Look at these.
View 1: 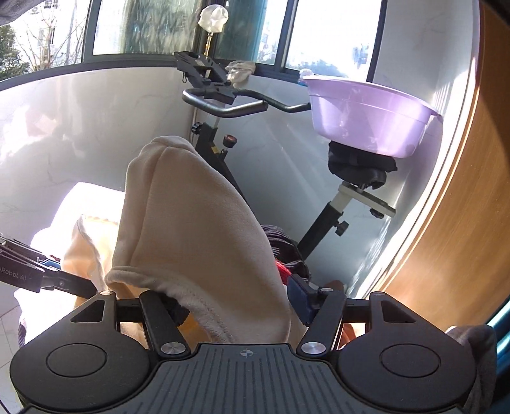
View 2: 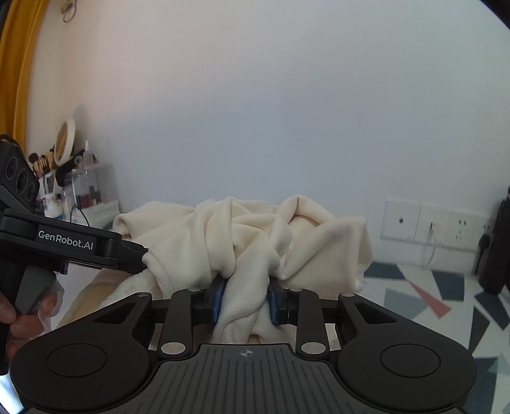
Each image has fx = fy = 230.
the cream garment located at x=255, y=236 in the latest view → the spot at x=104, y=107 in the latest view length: 33.4 in
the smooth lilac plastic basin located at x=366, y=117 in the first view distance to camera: 19.4 in
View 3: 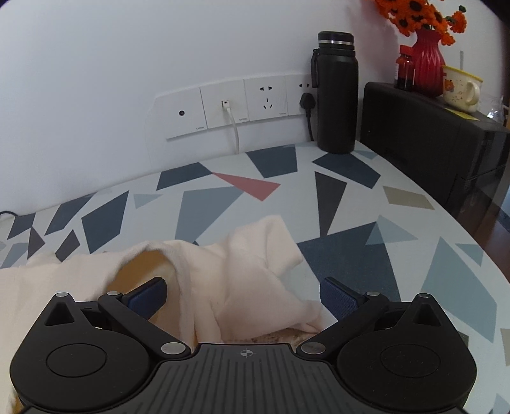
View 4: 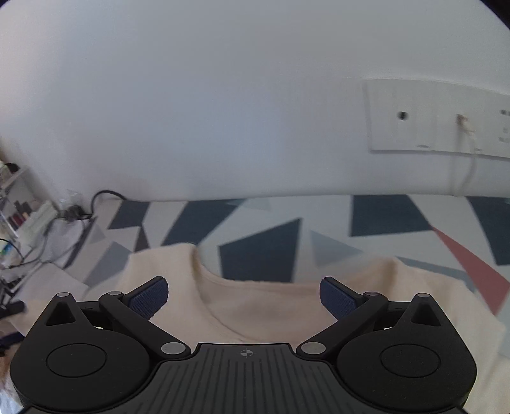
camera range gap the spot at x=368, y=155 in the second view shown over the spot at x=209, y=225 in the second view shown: 11.3 in
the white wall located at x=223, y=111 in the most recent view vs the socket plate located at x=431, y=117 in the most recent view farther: the white wall
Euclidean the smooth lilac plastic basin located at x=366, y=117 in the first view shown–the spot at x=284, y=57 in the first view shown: 31.1 in
